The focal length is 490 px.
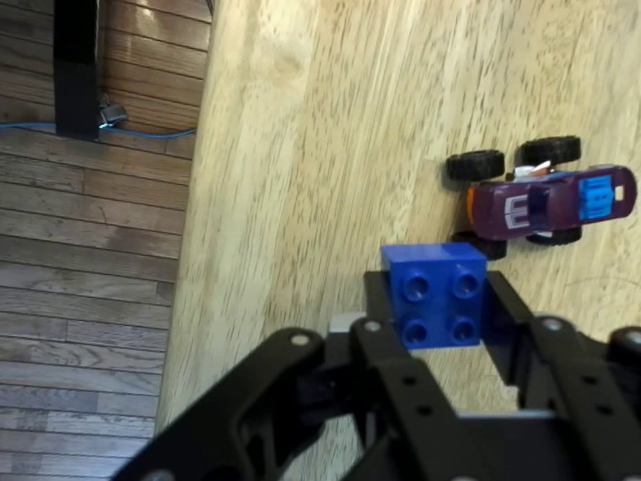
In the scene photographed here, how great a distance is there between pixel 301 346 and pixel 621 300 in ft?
0.807

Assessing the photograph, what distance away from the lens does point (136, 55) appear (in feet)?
3.488

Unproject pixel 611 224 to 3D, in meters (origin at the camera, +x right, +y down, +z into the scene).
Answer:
(0.164, -0.009, 0.269)

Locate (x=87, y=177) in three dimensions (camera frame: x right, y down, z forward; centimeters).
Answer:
(-50.8, -13.8, 110.6)

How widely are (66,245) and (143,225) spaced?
6.80 inches

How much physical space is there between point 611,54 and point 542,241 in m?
0.107

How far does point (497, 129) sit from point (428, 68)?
0.048 m

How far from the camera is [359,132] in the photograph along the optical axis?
24.1 cm

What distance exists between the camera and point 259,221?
0.243m

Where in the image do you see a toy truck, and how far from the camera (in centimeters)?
[550, 201], 20.2 centimeters

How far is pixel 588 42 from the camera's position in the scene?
0.248 metres

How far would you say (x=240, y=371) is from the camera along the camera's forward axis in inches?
4.24

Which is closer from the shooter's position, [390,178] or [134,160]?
[390,178]

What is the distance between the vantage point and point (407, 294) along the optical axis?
15.7 centimetres

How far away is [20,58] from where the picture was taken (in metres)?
1.031

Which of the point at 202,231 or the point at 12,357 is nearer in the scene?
the point at 202,231

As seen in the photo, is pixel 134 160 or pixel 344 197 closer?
pixel 344 197

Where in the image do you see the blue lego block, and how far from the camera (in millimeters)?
(440, 298), 160 millimeters

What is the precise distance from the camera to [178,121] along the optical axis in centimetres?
110.8
